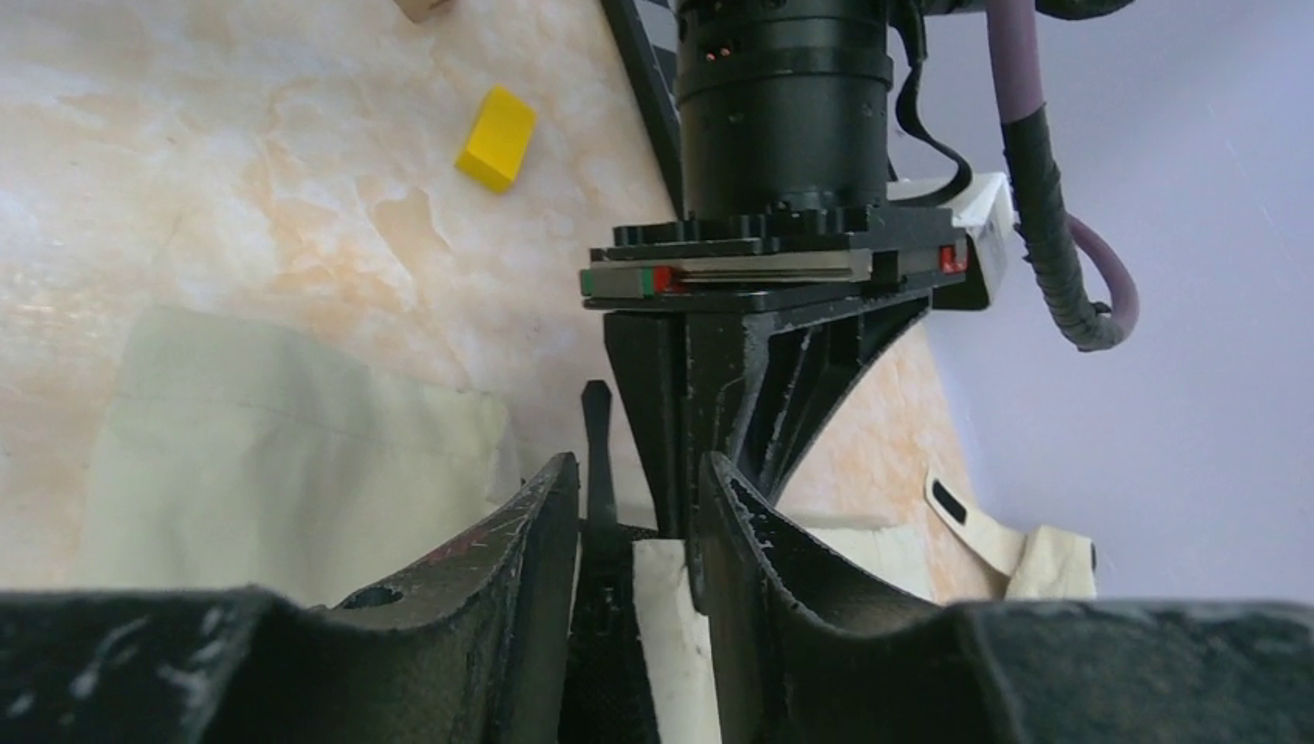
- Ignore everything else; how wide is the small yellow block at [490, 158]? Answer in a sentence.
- A gripper closing on the small yellow block at [490, 158] needs an opening of about 1.0 inches.
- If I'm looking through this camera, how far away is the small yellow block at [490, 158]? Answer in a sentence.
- By my estimate, the small yellow block at [490, 158] is 11.8 inches from the camera.
